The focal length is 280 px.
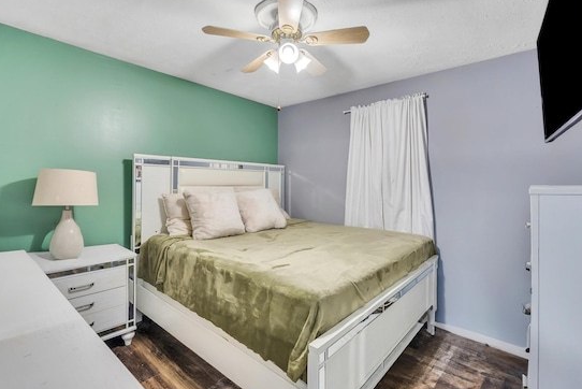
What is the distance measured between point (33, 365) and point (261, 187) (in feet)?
9.56

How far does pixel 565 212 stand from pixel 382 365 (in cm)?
127

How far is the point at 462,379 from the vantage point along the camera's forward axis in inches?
74.7

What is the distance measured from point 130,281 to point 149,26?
194 centimetres

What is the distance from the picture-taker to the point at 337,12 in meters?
1.70

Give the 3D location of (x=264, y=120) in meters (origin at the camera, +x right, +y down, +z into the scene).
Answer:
(-0.36, -1.04, 3.87)

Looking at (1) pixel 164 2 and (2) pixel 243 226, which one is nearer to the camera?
(1) pixel 164 2

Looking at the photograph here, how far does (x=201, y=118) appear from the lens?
3.14 metres

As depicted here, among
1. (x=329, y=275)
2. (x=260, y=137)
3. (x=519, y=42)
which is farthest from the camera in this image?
(x=260, y=137)

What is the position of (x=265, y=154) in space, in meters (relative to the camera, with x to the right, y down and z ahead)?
(-0.35, -0.57, 3.91)

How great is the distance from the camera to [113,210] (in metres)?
2.56

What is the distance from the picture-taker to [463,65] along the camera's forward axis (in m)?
2.42

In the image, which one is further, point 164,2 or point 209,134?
point 209,134

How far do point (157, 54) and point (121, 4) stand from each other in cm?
67

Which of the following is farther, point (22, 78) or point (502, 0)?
point (22, 78)

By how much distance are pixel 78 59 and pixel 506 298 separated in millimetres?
4016

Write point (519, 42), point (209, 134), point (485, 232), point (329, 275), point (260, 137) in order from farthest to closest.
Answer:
1. point (260, 137)
2. point (209, 134)
3. point (485, 232)
4. point (519, 42)
5. point (329, 275)

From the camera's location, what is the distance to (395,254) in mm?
1947

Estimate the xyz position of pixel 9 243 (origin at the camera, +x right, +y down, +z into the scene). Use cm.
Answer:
(-201, 34, 208)

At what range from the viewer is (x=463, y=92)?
2.43 meters

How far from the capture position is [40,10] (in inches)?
70.6

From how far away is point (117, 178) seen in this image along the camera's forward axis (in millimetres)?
2564

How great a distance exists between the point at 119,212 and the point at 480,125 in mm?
3306
